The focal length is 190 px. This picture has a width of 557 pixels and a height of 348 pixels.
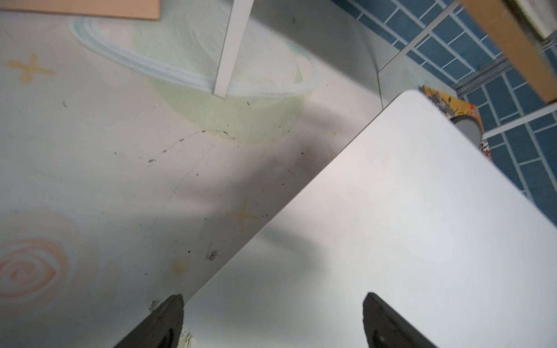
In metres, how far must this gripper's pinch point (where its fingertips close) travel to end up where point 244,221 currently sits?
0.086

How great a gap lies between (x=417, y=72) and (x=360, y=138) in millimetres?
519

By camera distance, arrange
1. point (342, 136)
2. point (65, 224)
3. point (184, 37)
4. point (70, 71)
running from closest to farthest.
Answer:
point (65, 224) → point (70, 71) → point (184, 37) → point (342, 136)

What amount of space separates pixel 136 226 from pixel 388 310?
0.157m

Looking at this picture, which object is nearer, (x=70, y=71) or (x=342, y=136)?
(x=70, y=71)

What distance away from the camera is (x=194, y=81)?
0.622ft

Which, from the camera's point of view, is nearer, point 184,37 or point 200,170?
point 200,170

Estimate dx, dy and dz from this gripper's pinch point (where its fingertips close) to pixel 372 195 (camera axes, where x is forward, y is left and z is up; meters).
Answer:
(0.031, -0.064, 0.043)

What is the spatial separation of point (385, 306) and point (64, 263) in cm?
17.8

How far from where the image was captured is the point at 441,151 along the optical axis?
0.128 metres

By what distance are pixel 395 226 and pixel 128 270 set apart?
0.179 m

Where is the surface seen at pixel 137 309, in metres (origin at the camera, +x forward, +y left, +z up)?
(0.126, 0.088, -0.077)

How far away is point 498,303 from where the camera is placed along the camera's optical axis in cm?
13.9

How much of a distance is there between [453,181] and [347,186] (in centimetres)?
7.3

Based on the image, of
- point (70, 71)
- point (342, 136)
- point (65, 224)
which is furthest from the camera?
point (342, 136)

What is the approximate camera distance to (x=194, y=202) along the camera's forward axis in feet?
0.526

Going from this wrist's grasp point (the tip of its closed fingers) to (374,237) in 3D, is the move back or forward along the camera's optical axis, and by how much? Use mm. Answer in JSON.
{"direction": "forward", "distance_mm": 32}

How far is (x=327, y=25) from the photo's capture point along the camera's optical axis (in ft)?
1.085

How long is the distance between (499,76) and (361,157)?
0.758m

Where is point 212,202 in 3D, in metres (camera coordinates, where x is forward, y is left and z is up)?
(0.166, 0.052, -0.016)

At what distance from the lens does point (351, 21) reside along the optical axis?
38.1 cm

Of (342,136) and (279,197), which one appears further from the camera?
(342,136)

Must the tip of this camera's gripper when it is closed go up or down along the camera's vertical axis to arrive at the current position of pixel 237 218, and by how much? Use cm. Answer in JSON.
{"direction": "up", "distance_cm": 2.1}

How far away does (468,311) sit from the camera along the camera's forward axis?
0.136 m

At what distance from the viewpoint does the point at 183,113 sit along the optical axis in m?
0.177

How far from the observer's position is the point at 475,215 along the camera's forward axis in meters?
0.133

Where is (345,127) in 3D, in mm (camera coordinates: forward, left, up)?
(278, -104, 75)
